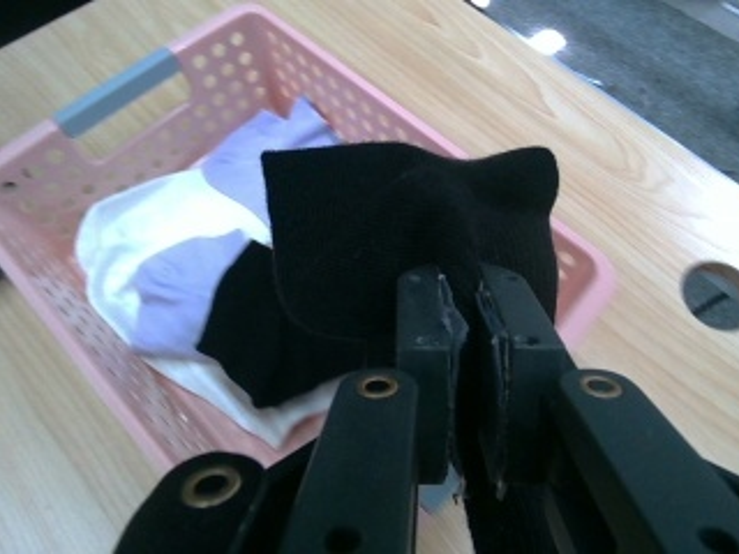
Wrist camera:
**Say the depth of the surface at <687, 128>. In cm, please. No need to be exact. Format: JSON**
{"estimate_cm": 109}

**How far back from the lens is the surface at <557, 432> in cm? No need to be exact. Format: JSON**
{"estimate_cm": 7}

**Give me the direct distance from the surface at <188, 243> to the surface at <594, 58>. In cm, please. No need to be exact. Format: JSON**
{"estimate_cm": 121}

**Distance from camera to the surface at <75, 481> minus distance to the surface at <333, 248>: what is it in cm? No need to be exact. Format: JSON**
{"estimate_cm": 16}

**Less than 59 cm from the camera: is that where the surface at <594, 58> is? Format: JSON**
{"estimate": false}

**If I'm looking through this camera, how far away is the surface at <188, 243> in cm? No need to be exact. Format: JSON**
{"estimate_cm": 34}

